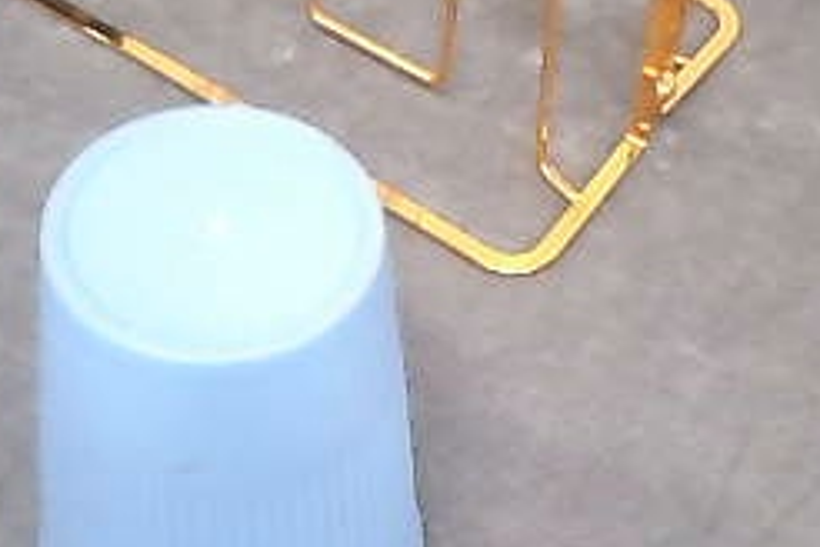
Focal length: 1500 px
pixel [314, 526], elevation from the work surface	57 mm.
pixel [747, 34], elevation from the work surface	0 mm.
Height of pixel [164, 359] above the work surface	104 mm.
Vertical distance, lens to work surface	299 mm.
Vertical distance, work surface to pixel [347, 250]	106 mm.
